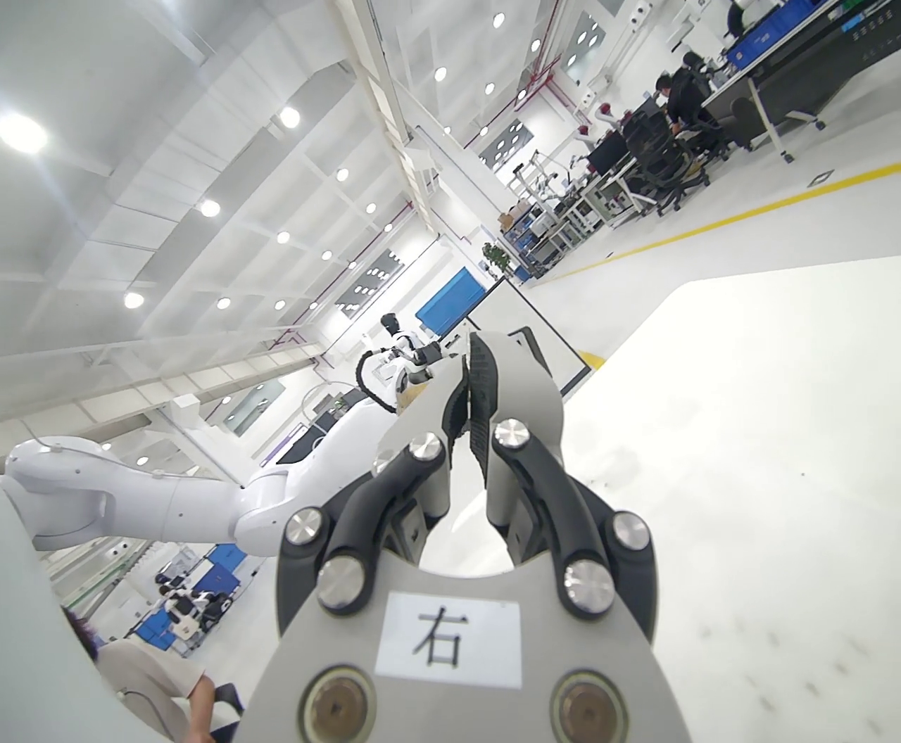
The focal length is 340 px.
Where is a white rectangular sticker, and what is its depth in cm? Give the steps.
Location: (433, 638)
Edges: (382, 633), (521, 646)
Size in the image = √((521 − 382)² + (646 − 633)²) = 140 px
Physical size ≈ 2.5 cm
Distance from the camera = focal length × physical size ÷ size in the image = 340 × 2.5 ÷ 140 = 6.1 cm
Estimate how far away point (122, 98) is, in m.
2.295
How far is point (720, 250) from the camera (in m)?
2.180
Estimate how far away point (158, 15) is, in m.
2.050
